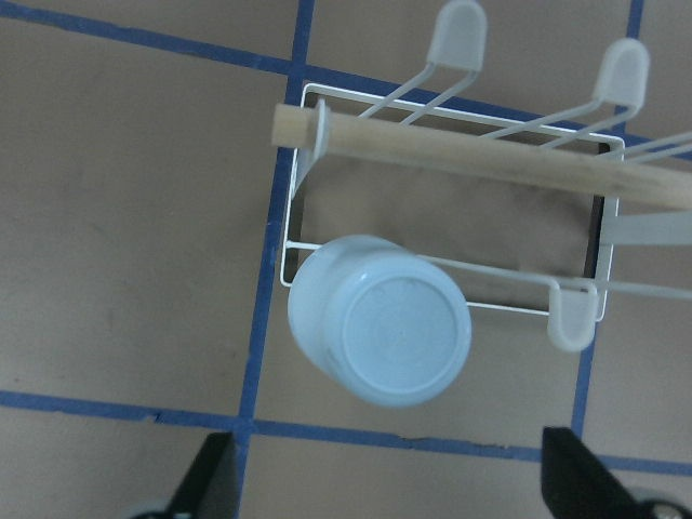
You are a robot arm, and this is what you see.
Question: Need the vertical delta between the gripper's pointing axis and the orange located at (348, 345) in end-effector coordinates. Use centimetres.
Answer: no orange in this image

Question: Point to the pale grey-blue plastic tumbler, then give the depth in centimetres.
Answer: (382, 320), 18.8 cm

